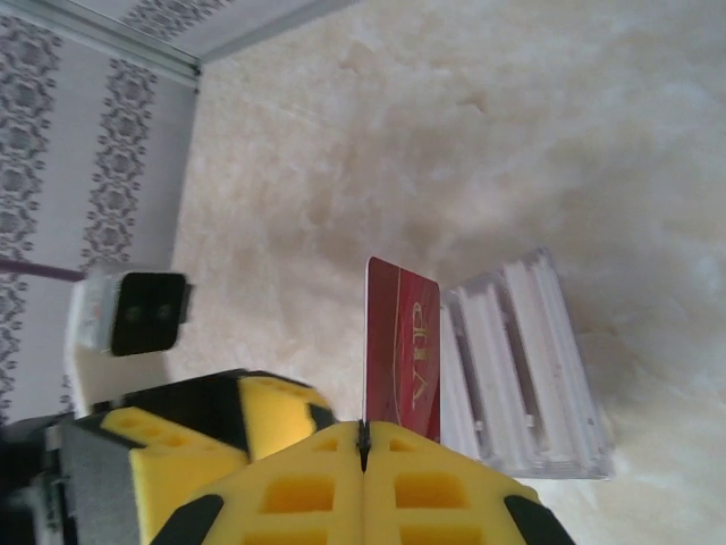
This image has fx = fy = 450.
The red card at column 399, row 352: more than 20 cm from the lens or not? no
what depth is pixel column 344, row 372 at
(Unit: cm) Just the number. 39.1
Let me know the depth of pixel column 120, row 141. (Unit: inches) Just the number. 28.0
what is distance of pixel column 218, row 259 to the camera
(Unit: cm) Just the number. 58.2
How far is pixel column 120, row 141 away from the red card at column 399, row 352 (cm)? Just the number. 75.8
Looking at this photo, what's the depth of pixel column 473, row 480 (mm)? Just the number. 67
